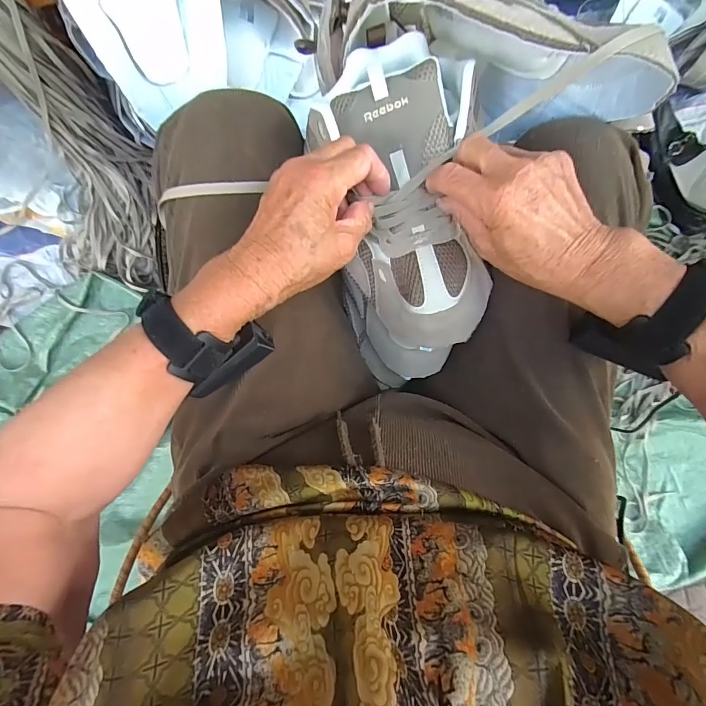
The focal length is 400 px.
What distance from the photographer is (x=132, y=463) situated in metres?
0.264

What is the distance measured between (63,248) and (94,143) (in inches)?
7.82

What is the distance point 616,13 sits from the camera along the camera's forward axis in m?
0.730

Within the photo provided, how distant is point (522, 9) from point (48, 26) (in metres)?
0.597

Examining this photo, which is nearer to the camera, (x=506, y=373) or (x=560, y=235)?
(x=560, y=235)

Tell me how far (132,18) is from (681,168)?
860mm

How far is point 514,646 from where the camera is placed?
17.4cm

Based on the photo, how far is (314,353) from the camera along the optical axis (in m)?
0.384

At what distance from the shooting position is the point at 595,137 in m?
0.349

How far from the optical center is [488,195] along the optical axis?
0.260 metres

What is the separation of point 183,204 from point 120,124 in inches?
19.46

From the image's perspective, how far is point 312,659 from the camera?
18.0cm

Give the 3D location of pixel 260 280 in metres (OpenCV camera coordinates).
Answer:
(-0.059, -0.046, 0.255)

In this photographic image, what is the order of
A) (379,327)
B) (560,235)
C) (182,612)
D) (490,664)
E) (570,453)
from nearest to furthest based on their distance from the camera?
(490,664), (182,612), (560,235), (570,453), (379,327)

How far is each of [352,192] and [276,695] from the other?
26.8cm

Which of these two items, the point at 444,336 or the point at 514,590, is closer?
the point at 514,590

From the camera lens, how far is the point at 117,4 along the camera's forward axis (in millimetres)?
487

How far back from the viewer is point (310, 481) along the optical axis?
0.268 metres

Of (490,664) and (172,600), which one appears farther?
(172,600)

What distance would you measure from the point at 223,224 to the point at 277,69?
481mm

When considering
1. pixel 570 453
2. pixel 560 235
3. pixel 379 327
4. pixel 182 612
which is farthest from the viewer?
pixel 379 327

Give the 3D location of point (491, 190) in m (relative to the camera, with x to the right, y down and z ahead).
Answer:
(0.089, -0.105, 0.258)

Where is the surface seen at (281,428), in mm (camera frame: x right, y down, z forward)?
(-60, 63, 335)
